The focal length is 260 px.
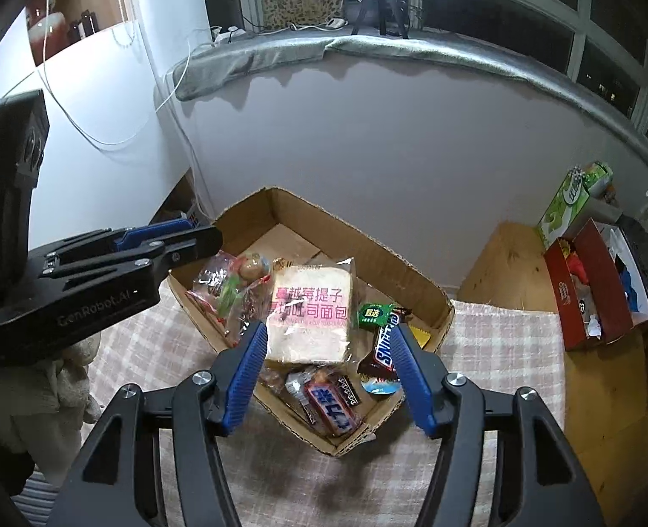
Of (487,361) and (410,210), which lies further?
(410,210)

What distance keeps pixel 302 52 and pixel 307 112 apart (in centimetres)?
14.8

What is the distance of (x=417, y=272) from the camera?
227mm

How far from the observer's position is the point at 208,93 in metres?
0.50

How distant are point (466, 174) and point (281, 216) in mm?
499

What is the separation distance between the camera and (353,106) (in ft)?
1.62

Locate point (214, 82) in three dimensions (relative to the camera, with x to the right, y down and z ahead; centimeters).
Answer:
(-25.8, -42.4, 47.0)

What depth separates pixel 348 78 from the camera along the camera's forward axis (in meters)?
0.44

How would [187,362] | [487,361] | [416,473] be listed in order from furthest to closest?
[187,362] > [487,361] > [416,473]

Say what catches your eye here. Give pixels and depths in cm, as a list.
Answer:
- blue-and-red bar [334,407]: 19.7 cm
- bagged bread slice [309,319]: 23.2 cm
- checked tablecloth [495,332]: 24.3 cm

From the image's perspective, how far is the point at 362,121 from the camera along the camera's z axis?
0.52 meters

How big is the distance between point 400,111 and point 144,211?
26.28 inches

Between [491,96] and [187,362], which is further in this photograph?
[491,96]

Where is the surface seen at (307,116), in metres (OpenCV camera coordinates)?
(-0.038, -0.335, 0.533)

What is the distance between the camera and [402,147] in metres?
0.55

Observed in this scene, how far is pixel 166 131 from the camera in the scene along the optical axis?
1.840 ft

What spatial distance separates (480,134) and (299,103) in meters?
0.42

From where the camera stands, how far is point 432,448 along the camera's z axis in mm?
187
